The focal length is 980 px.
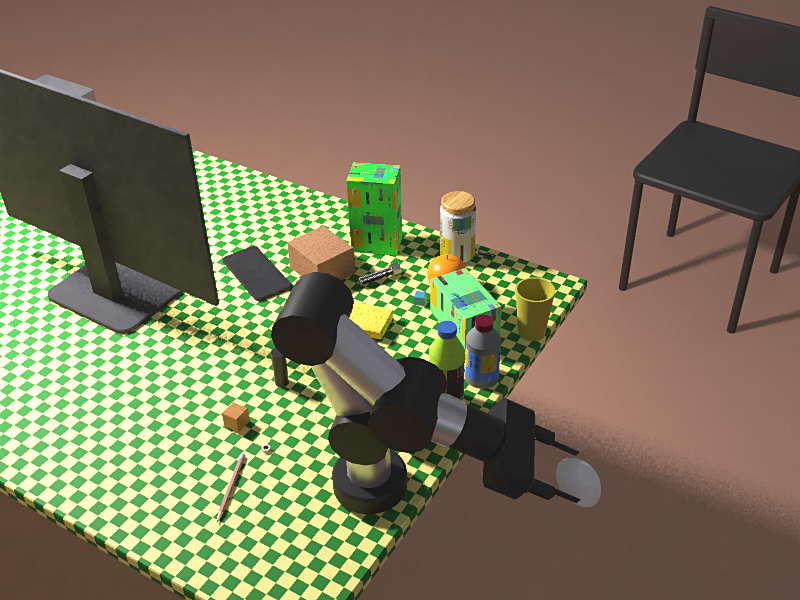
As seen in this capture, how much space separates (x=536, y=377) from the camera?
299.5 cm

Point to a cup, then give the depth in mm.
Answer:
(533, 307), 1685 mm

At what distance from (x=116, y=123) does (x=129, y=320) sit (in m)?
0.393

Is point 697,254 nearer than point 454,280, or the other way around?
point 454,280

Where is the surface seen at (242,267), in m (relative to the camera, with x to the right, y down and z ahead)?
(-0.307, -0.063, 1.918)

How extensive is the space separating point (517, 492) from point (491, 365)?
35.7 centimetres

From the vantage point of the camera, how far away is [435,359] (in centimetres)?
154.4

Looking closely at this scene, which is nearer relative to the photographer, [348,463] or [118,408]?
[348,463]

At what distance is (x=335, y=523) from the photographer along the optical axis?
144.2 centimetres

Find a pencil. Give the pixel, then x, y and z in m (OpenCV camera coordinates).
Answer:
(230,486), at (-0.257, 0.283, 1.491)

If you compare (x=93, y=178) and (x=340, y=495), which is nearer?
(x=340, y=495)

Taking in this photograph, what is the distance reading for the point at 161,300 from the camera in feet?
6.040

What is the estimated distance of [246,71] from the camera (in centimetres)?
465.7

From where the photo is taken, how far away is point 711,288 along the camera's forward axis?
3312 millimetres

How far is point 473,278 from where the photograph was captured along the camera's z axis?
1765mm

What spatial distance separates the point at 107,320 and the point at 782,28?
218.5 centimetres

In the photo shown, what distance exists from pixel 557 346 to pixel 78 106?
1871mm

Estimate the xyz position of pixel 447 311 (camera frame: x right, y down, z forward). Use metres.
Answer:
(0.084, 0.020, 1.741)

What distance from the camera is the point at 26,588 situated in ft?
8.031
